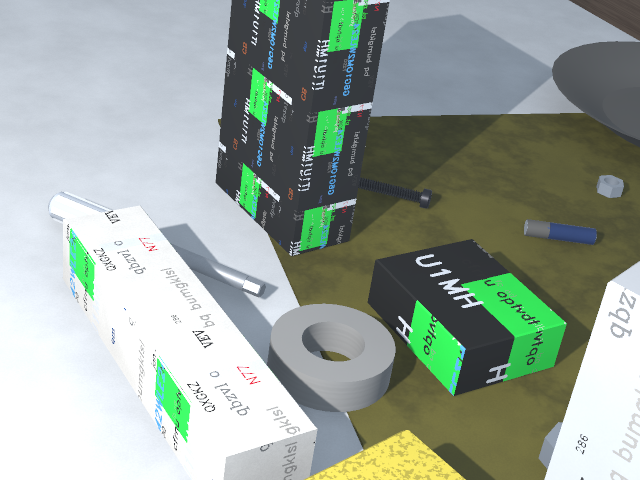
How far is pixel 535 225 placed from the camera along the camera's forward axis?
70.6 cm

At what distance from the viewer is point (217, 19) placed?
37.46 inches

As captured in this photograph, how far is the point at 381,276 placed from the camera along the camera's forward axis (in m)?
0.609

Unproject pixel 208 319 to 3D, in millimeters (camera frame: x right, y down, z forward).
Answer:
(-53, 38, 536)

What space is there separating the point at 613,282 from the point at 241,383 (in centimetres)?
20.0

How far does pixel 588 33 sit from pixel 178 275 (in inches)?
23.86

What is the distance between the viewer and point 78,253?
1.907ft

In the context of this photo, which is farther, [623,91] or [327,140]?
[623,91]

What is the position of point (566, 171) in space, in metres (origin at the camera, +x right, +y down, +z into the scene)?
(0.173, -0.048, 0.793)

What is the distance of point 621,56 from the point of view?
0.943m

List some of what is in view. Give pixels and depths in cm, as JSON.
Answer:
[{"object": "nut", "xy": [610, 186], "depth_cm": 76.4}, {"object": "battery", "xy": [560, 232], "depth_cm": 70.6}]

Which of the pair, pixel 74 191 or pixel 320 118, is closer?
pixel 320 118

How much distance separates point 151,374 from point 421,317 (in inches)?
5.74

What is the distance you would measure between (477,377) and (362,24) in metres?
0.194

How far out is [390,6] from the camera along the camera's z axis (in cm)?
103.0

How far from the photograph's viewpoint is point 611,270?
2.265 feet

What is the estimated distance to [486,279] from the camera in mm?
608

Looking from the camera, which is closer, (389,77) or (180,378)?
(180,378)
